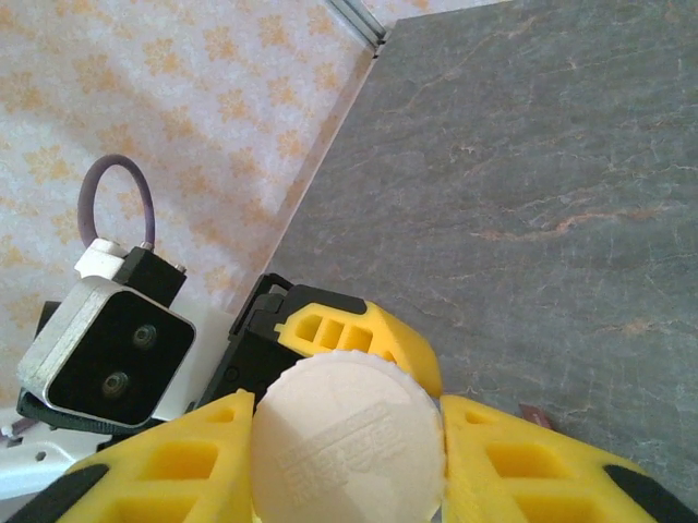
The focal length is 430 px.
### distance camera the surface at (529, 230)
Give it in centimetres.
43.0 centimeters

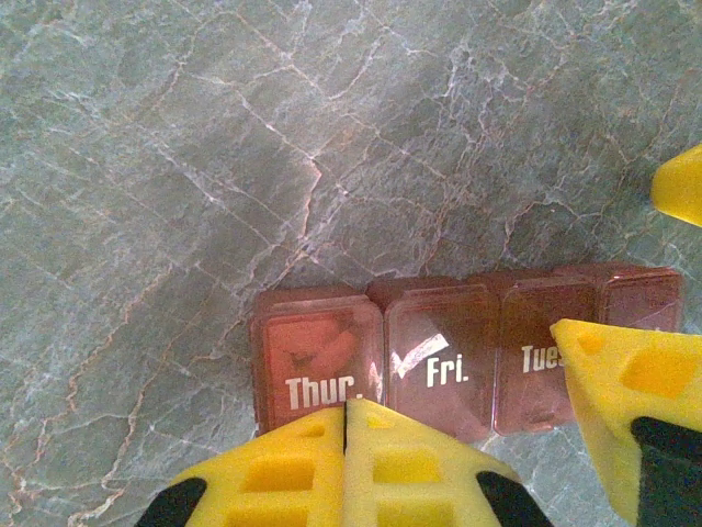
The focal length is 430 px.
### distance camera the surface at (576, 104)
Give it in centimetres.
12.2 centimeters

